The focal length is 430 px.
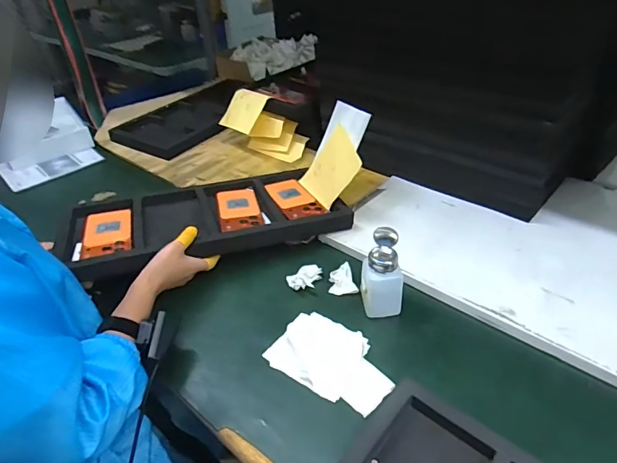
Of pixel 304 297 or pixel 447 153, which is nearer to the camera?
pixel 304 297

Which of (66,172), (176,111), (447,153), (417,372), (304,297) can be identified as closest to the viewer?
(417,372)

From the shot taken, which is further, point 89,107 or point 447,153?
point 89,107

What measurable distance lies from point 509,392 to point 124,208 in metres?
0.641

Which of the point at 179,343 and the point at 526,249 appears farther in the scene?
the point at 526,249

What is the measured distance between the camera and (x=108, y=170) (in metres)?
0.921

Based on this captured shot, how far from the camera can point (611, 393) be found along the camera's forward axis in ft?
1.627

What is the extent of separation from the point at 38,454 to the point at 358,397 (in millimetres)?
339

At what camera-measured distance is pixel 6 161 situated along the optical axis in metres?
0.845

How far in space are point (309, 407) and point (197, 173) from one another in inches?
22.44

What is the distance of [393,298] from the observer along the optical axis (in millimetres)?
592

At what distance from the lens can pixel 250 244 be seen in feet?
2.312

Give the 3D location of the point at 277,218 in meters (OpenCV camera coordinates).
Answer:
(-0.052, -0.022, 0.732)

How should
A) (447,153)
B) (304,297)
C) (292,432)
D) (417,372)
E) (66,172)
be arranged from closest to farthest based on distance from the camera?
(292,432) < (417,372) < (304,297) < (447,153) < (66,172)

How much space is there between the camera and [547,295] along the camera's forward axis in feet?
1.993

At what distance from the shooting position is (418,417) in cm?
47.7

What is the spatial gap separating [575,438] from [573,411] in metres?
0.029

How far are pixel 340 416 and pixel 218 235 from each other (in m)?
0.325

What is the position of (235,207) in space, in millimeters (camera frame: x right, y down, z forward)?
(-130, -43, 768)

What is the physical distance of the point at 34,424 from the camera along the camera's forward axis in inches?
15.24

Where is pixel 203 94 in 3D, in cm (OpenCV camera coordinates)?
(-29.2, -38.3, 120.1)

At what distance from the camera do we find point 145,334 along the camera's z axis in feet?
1.754

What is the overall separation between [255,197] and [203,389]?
0.358 metres
